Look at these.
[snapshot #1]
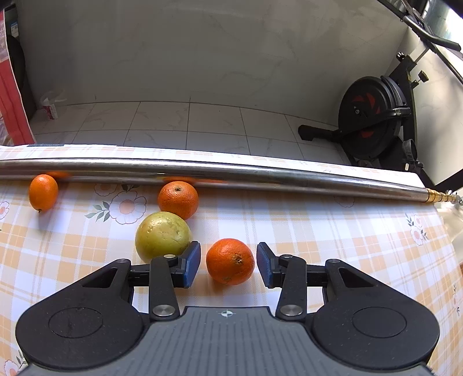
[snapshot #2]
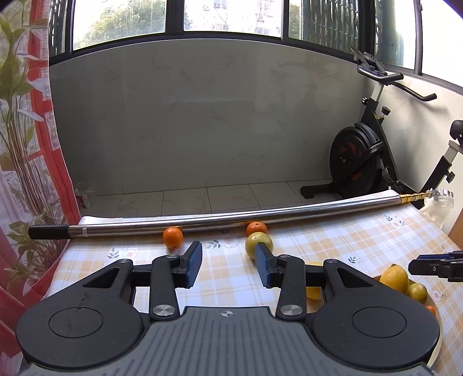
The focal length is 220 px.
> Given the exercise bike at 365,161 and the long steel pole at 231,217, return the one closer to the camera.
long steel pole
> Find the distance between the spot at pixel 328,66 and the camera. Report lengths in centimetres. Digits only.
117.7
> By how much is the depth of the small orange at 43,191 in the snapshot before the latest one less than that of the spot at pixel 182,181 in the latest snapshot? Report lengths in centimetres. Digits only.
129.5
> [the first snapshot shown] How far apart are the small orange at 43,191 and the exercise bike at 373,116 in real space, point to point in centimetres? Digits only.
121.3
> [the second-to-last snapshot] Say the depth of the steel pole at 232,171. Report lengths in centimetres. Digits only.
22.3
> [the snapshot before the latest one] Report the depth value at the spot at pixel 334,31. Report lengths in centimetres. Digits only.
81.3
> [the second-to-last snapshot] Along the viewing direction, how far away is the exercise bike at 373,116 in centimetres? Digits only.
85.0
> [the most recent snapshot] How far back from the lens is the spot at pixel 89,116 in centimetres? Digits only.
108.7
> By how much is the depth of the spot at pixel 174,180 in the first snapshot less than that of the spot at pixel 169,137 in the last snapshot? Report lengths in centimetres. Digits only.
106.8
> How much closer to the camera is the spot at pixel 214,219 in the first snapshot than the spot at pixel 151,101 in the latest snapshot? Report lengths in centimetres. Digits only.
92.6
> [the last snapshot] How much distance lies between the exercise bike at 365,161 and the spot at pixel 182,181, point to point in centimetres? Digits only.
118.7
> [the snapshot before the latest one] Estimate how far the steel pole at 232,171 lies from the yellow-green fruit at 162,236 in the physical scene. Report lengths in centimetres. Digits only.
10.4
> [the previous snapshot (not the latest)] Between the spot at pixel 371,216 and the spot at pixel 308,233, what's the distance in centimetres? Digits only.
11.9
